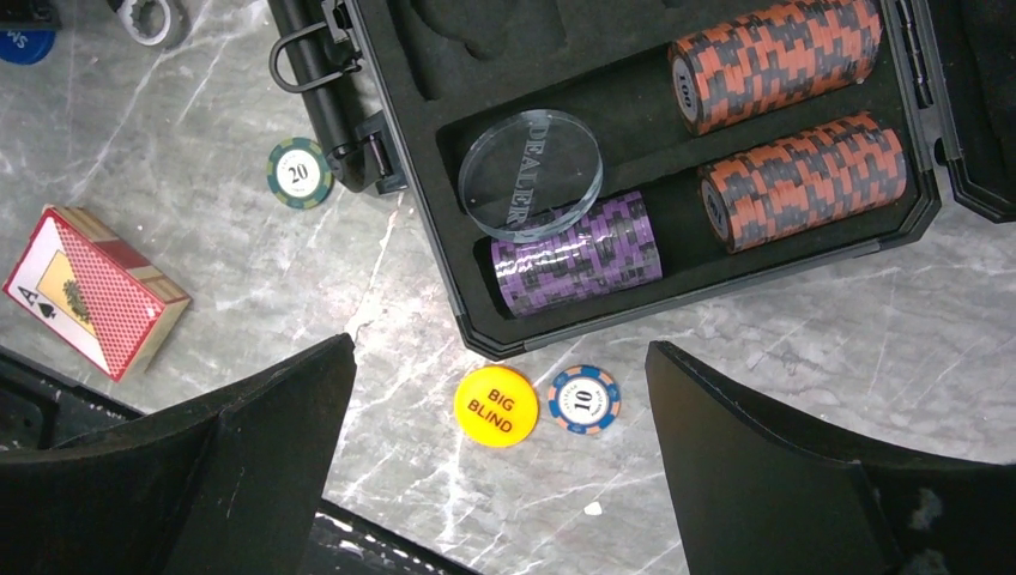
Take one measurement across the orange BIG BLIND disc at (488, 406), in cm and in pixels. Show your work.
True size ≈ 5.0 cm
Endpoints: (454, 406), (539, 406)
Apparent size = 539 − 454 = 85 px
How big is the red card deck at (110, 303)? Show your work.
True size ≈ 9.5 cm
Endpoints: (30, 239), (161, 345)
Apparent size = √((161 − 30)² + (345 − 239)²) = 169 px
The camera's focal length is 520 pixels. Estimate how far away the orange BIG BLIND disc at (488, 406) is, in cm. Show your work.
Distance = focal length × true size / apparent size = 520 × 5.0 / 85 = 30.6 cm
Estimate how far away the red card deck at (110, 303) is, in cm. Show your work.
Distance = focal length × true size / apparent size = 520 × 9.5 / 169 = 29.2 cm
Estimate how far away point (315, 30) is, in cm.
25.7
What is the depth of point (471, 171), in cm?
23.2
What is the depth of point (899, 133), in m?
0.206
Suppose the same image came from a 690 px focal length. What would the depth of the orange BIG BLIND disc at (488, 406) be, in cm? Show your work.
Distance = focal length × true size / apparent size = 690 × 5.0 / 85 = 40.6 cm
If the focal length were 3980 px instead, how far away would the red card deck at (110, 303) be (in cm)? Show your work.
Distance = focal length × true size / apparent size = 3980 × 9.5 / 169 = 223.7 cm
